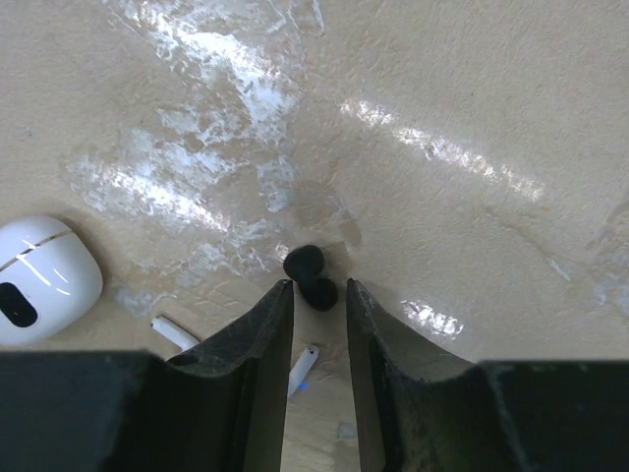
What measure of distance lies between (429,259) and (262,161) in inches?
2.97

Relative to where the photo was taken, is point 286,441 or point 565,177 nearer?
point 565,177

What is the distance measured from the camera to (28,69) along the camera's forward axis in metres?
0.149

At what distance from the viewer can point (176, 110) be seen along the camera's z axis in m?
0.148

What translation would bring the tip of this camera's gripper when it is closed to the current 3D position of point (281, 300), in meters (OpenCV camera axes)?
(-0.011, 0.000, -0.031)

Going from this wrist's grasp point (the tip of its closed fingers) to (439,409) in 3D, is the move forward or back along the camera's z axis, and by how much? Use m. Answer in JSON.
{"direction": "back", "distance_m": 0.105}

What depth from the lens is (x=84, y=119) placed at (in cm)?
15.1

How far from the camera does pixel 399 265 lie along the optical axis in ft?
0.504

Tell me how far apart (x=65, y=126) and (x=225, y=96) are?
6.7 centimetres

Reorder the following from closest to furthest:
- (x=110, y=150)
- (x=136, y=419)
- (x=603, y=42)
(x=136, y=419), (x=603, y=42), (x=110, y=150)

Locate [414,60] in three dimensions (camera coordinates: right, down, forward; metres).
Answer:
(0.033, -0.065, 0.138)

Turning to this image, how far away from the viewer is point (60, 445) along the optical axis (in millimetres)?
30

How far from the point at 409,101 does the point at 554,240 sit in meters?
0.077

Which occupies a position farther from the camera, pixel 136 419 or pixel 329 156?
pixel 329 156

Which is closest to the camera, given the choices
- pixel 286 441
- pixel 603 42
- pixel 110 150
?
pixel 603 42

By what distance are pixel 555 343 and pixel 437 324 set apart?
0.158 feet

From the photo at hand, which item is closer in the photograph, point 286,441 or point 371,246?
point 371,246

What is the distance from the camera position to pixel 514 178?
0.143 m

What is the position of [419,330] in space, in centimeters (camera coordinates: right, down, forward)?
(4.0, 3.6, 15.8)

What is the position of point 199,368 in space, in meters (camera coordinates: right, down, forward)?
(-0.022, 0.022, 0.068)

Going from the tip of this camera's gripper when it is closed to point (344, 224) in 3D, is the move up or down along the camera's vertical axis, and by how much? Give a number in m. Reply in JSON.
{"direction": "up", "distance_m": 0.025}

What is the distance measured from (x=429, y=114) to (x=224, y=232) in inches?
3.58

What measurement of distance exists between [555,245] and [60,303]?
0.191 meters

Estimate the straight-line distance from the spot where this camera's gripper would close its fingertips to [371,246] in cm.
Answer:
2.6

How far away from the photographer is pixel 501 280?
151mm

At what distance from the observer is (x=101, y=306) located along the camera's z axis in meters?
0.168

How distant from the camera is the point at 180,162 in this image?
15.2cm
